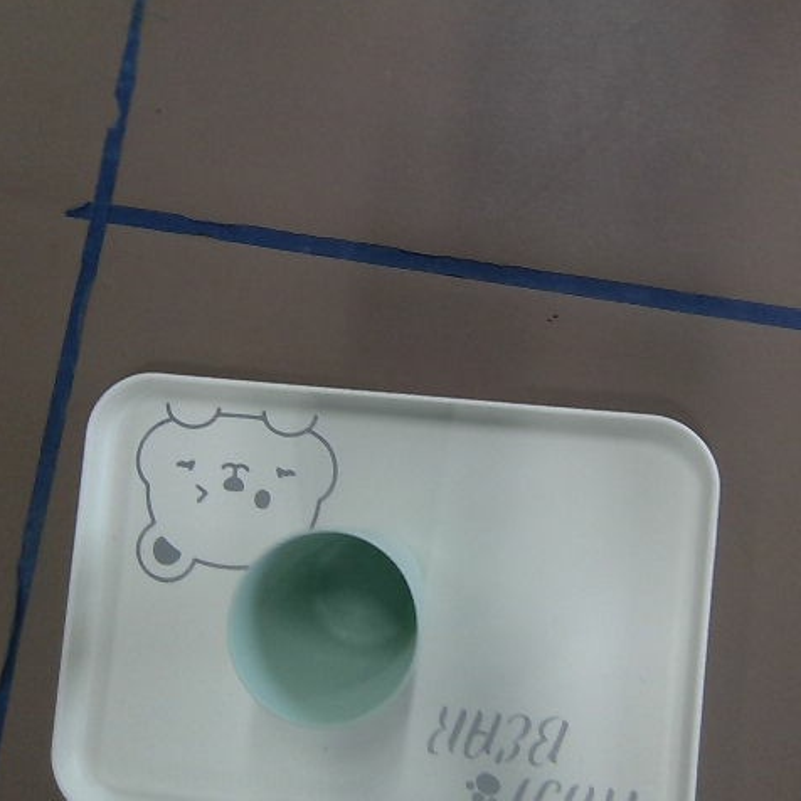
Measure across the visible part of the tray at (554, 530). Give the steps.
Actual span ≈ 31.3 cm
Edges: (71, 583), (706, 635)
Span in the image = sqrt((706 - 71)^2 + (635 - 583)^2) = 637 px
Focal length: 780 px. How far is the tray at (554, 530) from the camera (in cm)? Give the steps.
Depth = focal length * actual span / span in the image = 780 * 31.3 / 637 = 38.3 cm
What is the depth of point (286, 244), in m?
0.399
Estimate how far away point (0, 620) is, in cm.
39.9
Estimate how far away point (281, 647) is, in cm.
34.3
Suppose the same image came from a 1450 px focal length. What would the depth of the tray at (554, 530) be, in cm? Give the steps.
Depth = focal length * actual span / span in the image = 1450 * 31.3 / 637 = 71.2 cm
